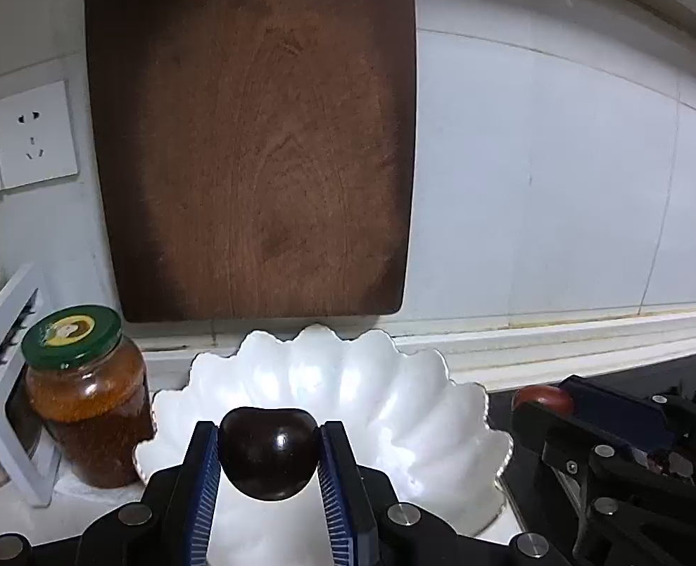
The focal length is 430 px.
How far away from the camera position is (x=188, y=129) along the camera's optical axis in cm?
31.0

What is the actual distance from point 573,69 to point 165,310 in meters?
0.482

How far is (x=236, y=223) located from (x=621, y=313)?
52.6 centimetres

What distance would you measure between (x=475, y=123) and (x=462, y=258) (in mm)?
139

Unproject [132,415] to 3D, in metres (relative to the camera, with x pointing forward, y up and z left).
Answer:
(0.286, -0.100, 0.161)

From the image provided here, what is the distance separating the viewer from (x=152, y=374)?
0.415 m

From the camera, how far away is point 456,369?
19.08 inches

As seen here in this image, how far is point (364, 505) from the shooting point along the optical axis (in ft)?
0.263

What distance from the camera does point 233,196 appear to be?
0.341 metres

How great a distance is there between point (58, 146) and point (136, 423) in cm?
25.2

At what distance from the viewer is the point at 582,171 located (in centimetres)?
42.5

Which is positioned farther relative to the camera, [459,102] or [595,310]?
[595,310]

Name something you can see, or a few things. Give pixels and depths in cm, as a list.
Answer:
- grey rack (4, 380): 23.9 cm
- wooden cutting board (252, 127): 32.0 cm
- white scalloped bowl (421, 407): 38.9 cm
- green lid (72, 337): 26.3 cm
- dark round plum (269, 452): 10.3 cm

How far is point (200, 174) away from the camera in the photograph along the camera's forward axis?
0.327 metres

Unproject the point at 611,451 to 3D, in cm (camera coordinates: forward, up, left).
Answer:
(11.0, -4.9, -8.6)

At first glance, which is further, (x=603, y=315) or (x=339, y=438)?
(x=603, y=315)

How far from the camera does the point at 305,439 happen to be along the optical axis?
10.9 cm

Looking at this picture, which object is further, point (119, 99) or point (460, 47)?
point (460, 47)
